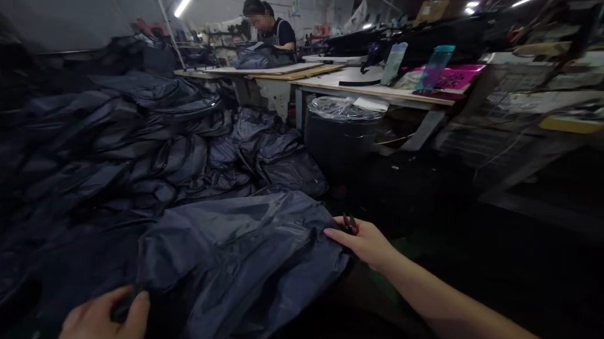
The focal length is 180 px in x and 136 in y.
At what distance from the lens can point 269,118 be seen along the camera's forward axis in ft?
4.387

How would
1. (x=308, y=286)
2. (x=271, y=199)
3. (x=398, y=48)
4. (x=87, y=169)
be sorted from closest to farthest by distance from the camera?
1. (x=308, y=286)
2. (x=271, y=199)
3. (x=398, y=48)
4. (x=87, y=169)

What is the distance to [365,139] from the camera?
881mm

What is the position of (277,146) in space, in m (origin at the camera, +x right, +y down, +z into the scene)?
(-0.162, -0.198, 1.129)

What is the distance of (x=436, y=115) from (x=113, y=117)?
58.63 inches

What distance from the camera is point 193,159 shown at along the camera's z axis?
1.028 m

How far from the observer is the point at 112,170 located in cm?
91.5

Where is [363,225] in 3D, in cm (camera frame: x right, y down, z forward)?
(10.1, 12.2, 31.6)

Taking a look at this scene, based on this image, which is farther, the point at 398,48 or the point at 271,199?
the point at 398,48

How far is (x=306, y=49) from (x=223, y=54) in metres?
5.321

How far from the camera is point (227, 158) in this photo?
1.093 m

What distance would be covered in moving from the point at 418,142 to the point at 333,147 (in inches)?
15.85

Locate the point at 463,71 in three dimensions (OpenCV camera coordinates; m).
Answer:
(0.655, -0.533, 0.754)

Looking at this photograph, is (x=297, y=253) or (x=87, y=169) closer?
(x=297, y=253)

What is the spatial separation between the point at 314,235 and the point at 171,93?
1.260 metres

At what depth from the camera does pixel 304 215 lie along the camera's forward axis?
14.45 inches

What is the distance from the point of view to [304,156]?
1153 millimetres

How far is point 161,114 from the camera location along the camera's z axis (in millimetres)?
960

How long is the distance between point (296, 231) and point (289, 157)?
2.774 feet

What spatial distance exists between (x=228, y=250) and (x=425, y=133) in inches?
37.51

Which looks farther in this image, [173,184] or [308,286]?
[173,184]

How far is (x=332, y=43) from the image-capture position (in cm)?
181.9

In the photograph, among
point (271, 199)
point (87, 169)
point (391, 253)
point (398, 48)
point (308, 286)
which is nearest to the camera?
point (308, 286)
